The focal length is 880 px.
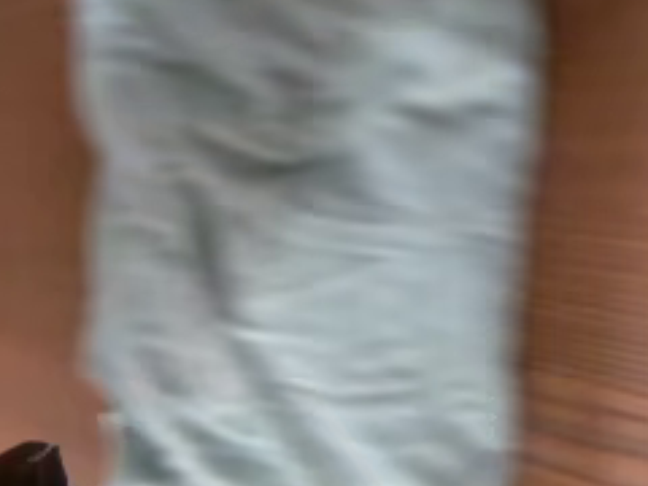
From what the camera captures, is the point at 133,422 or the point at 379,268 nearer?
the point at 379,268

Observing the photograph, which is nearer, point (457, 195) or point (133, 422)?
point (457, 195)

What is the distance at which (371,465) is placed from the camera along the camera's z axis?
257mm

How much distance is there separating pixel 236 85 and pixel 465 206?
8.7 cm

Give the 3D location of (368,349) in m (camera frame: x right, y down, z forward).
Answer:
(0.013, 0.029, 0.244)

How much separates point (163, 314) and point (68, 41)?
0.594 feet

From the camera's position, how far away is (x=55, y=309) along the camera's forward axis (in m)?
0.473

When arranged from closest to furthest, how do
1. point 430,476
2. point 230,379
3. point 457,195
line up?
point 457,195
point 430,476
point 230,379

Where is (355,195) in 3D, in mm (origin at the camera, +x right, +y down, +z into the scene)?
(9, -13, 245)

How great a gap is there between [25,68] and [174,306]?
0.725ft

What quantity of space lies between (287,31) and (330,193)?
1.92 inches

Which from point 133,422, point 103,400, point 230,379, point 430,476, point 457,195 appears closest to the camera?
point 457,195

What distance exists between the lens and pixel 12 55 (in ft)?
1.595

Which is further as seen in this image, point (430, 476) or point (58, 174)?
point (58, 174)

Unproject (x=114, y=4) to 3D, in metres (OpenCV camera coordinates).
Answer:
(-0.075, -0.088, 0.331)

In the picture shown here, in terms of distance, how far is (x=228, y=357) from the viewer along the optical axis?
0.935 feet

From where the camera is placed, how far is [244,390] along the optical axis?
11.12 inches

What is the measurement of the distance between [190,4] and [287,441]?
0.466ft

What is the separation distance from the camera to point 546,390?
0.817 feet

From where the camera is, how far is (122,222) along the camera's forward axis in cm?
34.6

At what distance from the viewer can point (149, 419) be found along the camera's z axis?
0.353 meters

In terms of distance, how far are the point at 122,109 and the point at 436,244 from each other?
144 millimetres

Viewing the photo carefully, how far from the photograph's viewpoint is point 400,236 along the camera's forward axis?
23.8cm
